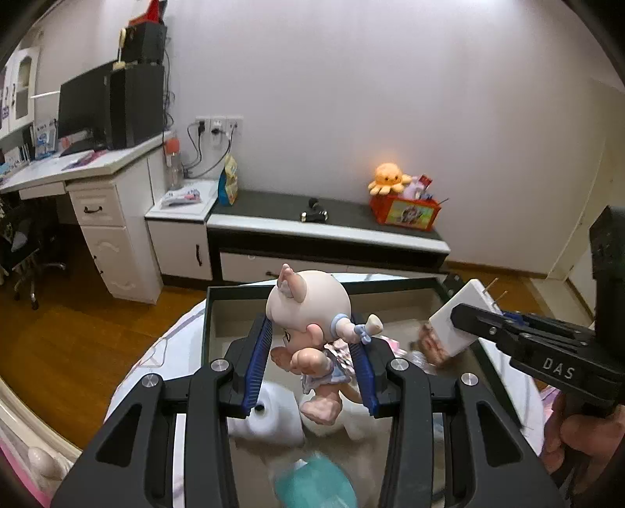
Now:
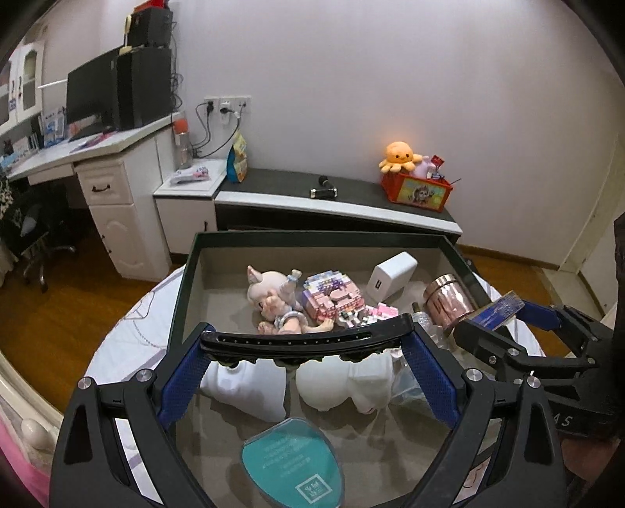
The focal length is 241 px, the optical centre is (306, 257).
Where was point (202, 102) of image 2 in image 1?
[194, 122]
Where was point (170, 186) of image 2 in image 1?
[162, 208]
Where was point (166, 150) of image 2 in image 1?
[157, 170]
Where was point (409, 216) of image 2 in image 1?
[399, 238]
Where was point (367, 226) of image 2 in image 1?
[357, 249]
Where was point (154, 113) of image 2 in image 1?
[146, 133]
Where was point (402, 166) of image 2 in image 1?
[391, 188]
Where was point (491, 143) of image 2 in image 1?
[479, 161]
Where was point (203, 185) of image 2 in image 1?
[195, 207]
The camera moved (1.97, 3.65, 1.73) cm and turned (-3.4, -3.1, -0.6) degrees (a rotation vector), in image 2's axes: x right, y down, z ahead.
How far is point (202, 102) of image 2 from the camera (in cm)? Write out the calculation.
Match in image 1: (194, 122)
Lens distortion: too large to triangulate
Estimated depth ≈ 95.1 cm
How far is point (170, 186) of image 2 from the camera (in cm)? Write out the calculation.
Match in image 1: (162, 208)
Lens distortion: too large to triangulate
Estimated depth ≈ 92.6 cm
